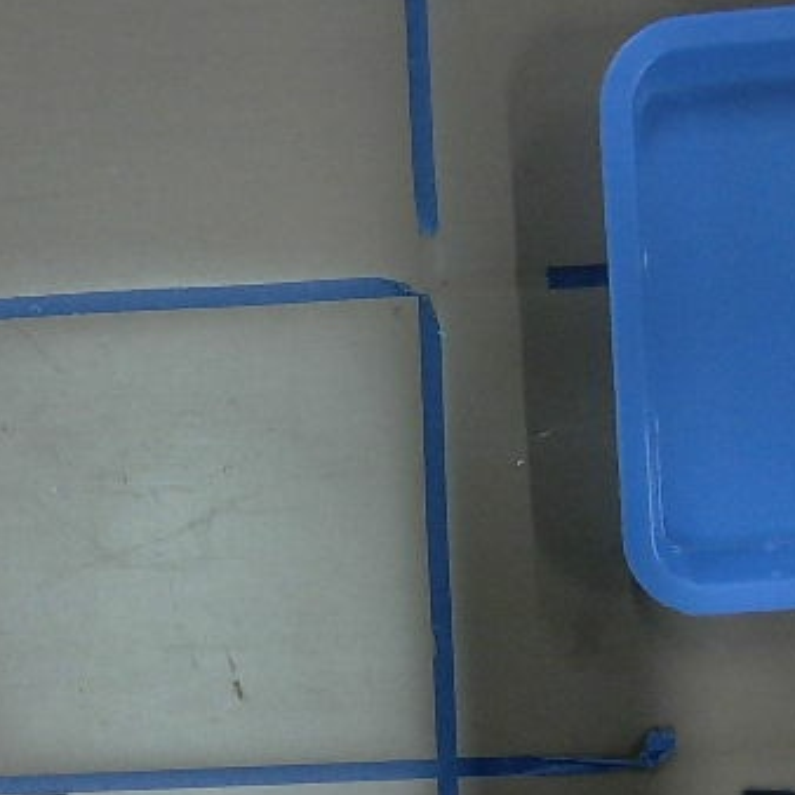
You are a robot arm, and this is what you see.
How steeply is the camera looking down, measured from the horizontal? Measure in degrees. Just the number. 84
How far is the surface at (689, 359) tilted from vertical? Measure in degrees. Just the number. 90
